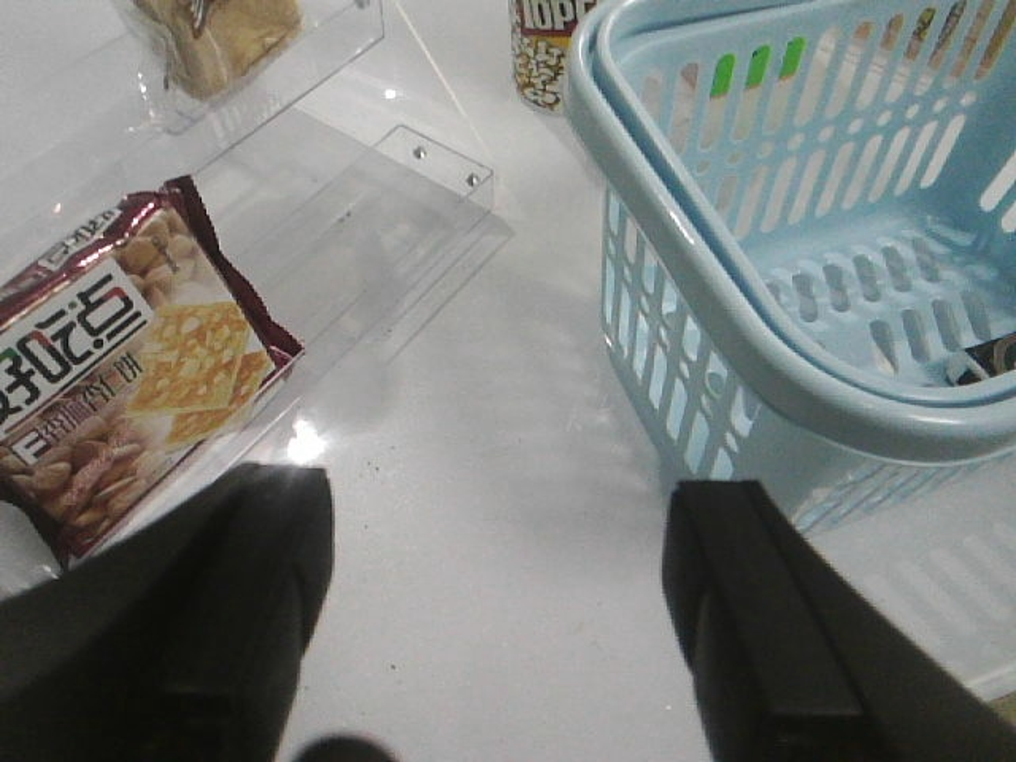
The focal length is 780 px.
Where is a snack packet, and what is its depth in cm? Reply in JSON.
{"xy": [143, 348], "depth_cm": 34.5}
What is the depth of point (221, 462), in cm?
40.2
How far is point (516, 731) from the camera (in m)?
0.338
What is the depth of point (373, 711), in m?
0.342
